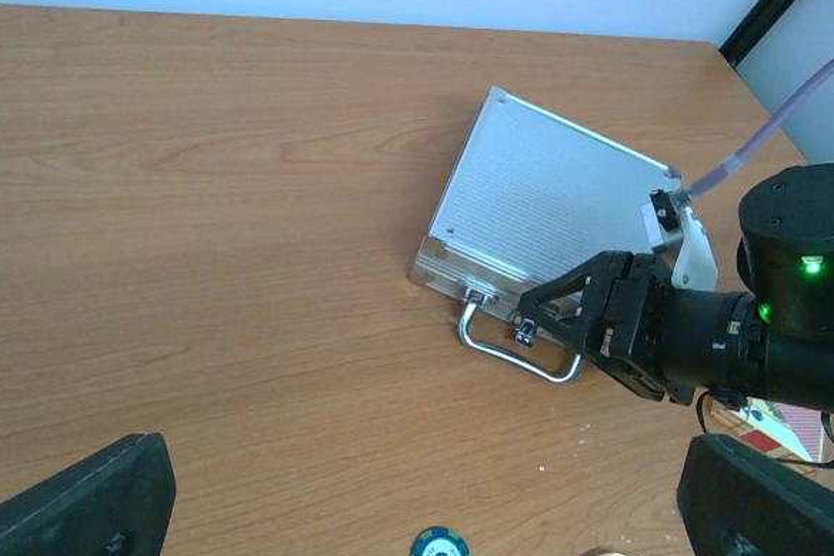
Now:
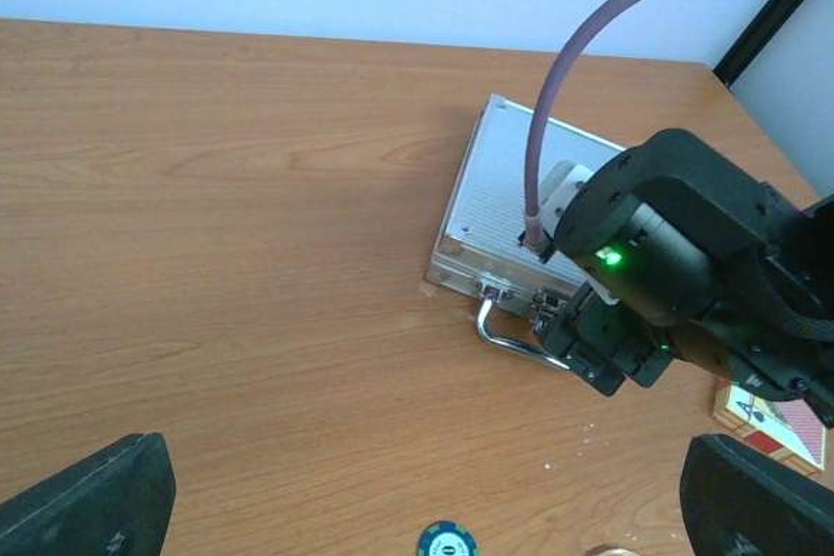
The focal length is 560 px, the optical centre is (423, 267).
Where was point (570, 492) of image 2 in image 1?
[564, 494]
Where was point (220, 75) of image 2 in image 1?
[208, 61]
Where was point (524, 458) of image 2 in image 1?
[519, 460]
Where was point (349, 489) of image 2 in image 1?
[341, 495]
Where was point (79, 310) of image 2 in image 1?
[64, 315]
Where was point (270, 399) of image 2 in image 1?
[261, 404]
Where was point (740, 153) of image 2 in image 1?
[745, 138]
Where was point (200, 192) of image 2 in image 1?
[188, 187]
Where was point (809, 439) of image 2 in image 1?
[806, 438]
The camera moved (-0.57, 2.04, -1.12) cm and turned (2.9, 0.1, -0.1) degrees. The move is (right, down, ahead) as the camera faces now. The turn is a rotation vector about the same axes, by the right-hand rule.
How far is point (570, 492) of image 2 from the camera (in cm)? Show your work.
Match in image 1: (564, 494)
Lens distortion: small
Without the rotation = (564, 494) rotated by (-2.9, -0.1, 0.1) degrees = (566, 528)
Parallax in y = 528 − 492 = 36 px
Pixels from centre = 528 − 267 = 261 px
Depth = (focal length × move down − pixels from centre × move ahead) ÷ parallax = (560 × 2.04 − 261 × (-1.12)) ÷ 36 = (1142.4 − (-292.32)) ÷ 36 = 1434.72 ÷ 36 = 39.9 cm
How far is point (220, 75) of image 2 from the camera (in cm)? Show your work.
Match in image 1: (208, 61)
Lens distortion: small
Without the rotation = (208, 61) rotated by (-2.9, -0.1, 0.1) degrees = (211, 92)
Parallax in y = 92 − 75 = 17 px
Pixels from centre = 92 − 267 = -175 px
Depth = (focal length × move down − pixels from centre × move ahead) ÷ parallax = (560 × 2.04 − (-175) × (-1.12)) ÷ 17 = (1142.4 − 196) ÷ 17 = 946.4 ÷ 17 = 55.7 cm
